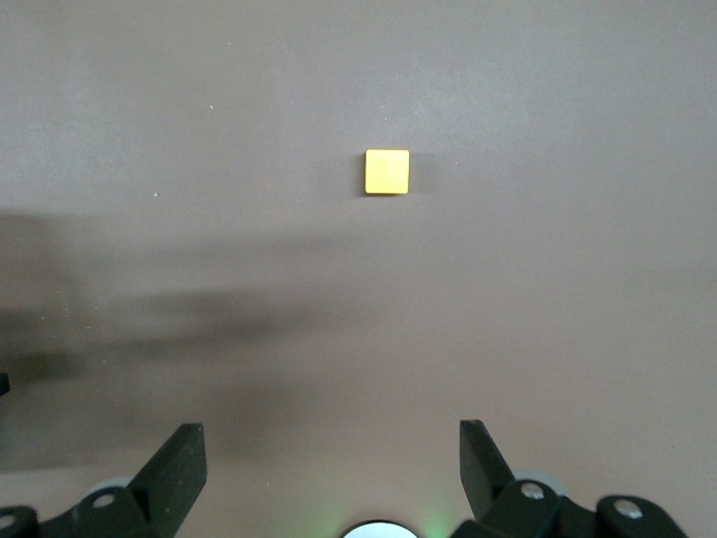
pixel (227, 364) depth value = 24.3in
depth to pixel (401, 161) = 20.0in
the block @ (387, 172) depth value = 20.1in
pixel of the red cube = not in the image
